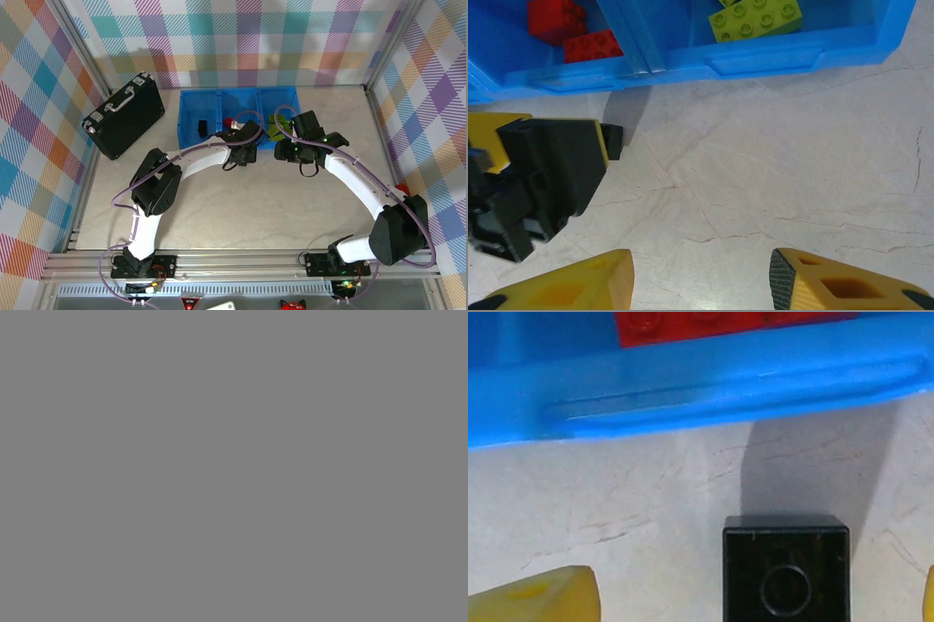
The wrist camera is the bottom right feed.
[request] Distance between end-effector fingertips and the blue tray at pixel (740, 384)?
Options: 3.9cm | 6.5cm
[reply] 3.9cm
